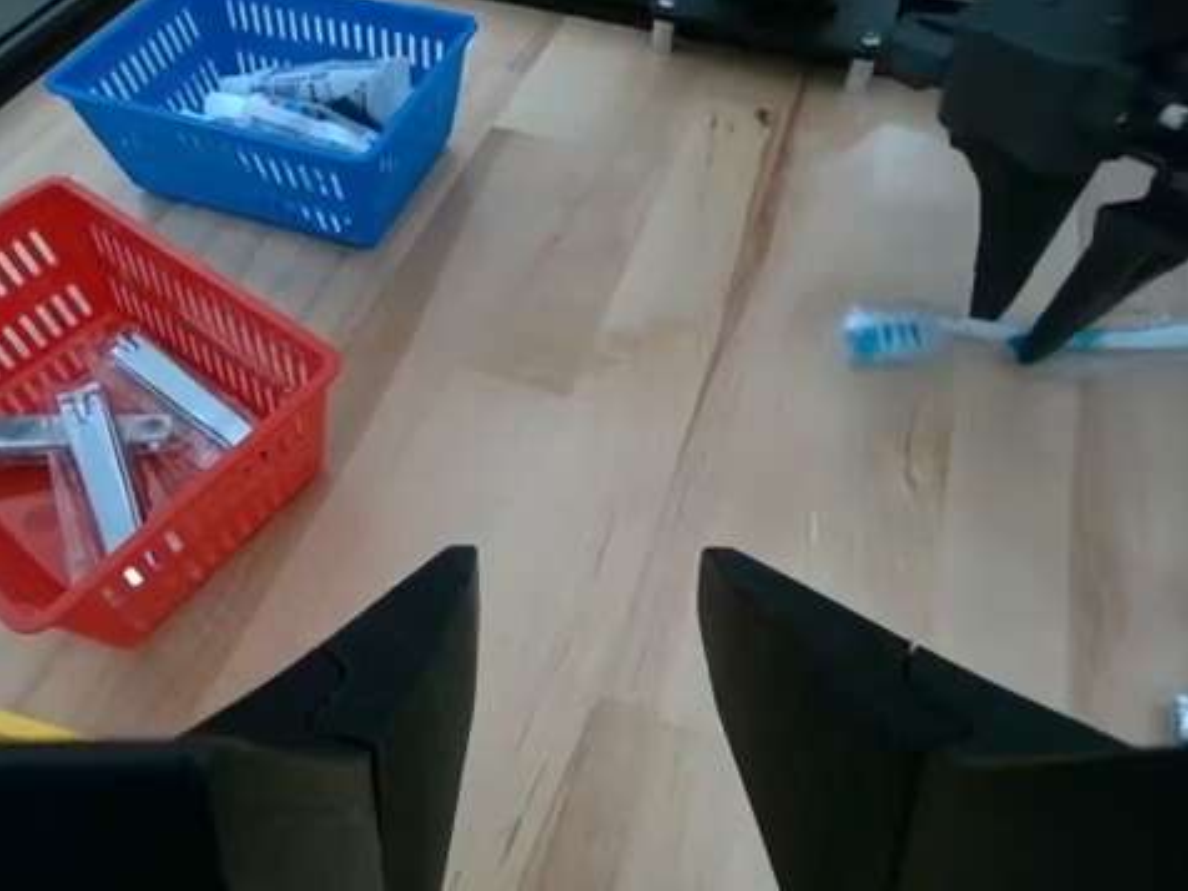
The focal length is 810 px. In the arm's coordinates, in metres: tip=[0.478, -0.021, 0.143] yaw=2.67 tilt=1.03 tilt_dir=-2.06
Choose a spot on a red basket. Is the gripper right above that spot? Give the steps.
Red basket: at (43, 405)
Spot straight below the gripper: (545, 849)
Offset right in the image: about -0.185 m
Offset up in the image: about 0.146 m
Image right, in the arm's axes = (cos(yaw), sin(yaw)) = (cos(2.67), sin(2.67)) = (-0.891, 0.454)
Image up, in the arm's axes = (-sin(yaw), cos(yaw)) = (-0.454, -0.891)
Move = offset right * image right + offset up * image up = -0.185 * (-0.891, 0.454) + 0.146 * (-0.454, -0.891) = (0.099, -0.214) m
New position = tip + move = (0.478, -0.021) + (0.099, -0.214) = (0.577, -0.235) m
Length of the move = sqrt(0.099^2 + (-0.214)^2) = 0.236 m
Lined up (within 0.02 m)? 0.236 >= 0.02, so no
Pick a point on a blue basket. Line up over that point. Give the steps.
Blue basket: at (270, 101)
Spot straight below the gripper: (545, 849)
Offset right in the image: about -0.127 m
Offset up in the image: about 0.310 m
Image right, in the arm's axes = (cos(yaw), sin(yaw)) = (cos(2.67), sin(2.67)) = (-0.891, 0.454)
Image up, in the arm's axes = (-sin(yaw), cos(yaw)) = (-0.454, -0.891)
Move = offset right * image right + offset up * image up = -0.127 * (-0.891, 0.454) + 0.310 * (-0.454, -0.891) = (-0.028, -0.334) m
New position = tip + move = (0.478, -0.021) + (-0.028, -0.334) = (0.450, -0.355) m
Length of the move = sqrt((-0.028)^2 + (-0.334)^2) = 0.335 m
Already lined up (within 0.02 m)? 0.335 >= 0.02, so no
